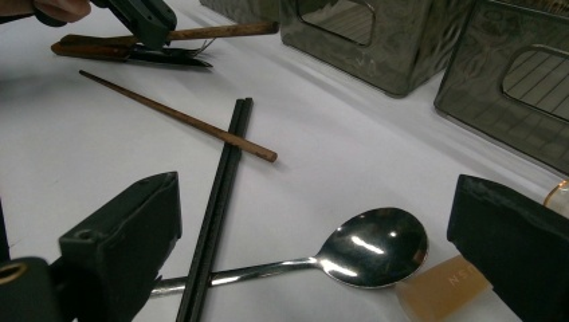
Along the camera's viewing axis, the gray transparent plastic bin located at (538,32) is 14 centimetres out.
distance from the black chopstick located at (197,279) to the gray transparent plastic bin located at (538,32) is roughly 21 centimetres
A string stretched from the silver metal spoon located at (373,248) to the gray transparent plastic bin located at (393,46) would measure 15 centimetres.
